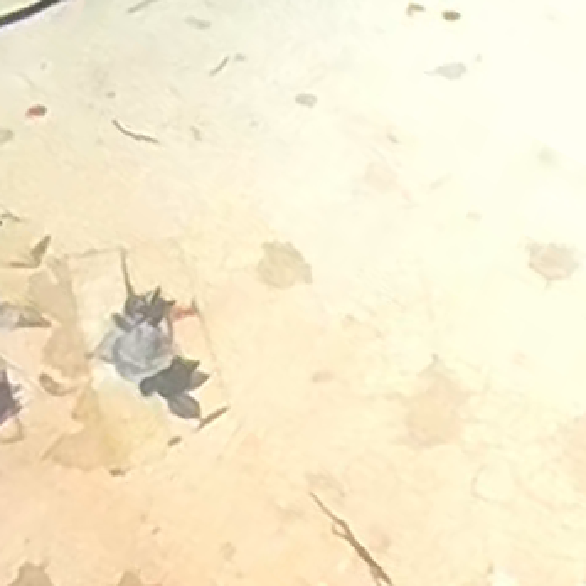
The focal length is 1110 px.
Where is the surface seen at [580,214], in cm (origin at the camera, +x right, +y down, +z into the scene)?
(11.8, -3.2, 45.9)

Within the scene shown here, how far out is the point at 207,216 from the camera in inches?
18.22

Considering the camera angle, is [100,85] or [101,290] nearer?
[101,290]

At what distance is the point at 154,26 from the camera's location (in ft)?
1.83

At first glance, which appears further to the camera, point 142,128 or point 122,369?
point 142,128

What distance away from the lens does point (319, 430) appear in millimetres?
389

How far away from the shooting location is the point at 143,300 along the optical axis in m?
0.43

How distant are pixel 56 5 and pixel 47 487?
29.7cm

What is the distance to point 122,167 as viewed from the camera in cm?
48.8

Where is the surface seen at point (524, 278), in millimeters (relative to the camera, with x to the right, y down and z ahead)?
(90, -6, 433)

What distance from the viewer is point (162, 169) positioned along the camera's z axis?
19.15 inches

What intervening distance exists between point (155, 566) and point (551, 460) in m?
0.14

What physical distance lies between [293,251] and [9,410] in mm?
127

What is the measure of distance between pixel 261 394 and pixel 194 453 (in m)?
0.03

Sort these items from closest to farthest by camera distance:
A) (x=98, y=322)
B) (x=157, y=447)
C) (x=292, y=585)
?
(x=292, y=585), (x=157, y=447), (x=98, y=322)

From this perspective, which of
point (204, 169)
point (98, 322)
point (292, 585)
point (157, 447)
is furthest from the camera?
point (204, 169)

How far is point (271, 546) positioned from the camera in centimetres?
35.9

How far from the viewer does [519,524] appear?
14.17 inches

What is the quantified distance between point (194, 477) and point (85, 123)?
0.20 m

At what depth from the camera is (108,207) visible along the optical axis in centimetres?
46.9

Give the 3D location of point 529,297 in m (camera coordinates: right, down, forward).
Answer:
(0.090, 0.001, 0.427)

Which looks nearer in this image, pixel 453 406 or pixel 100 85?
pixel 453 406

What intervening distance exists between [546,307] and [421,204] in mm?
72
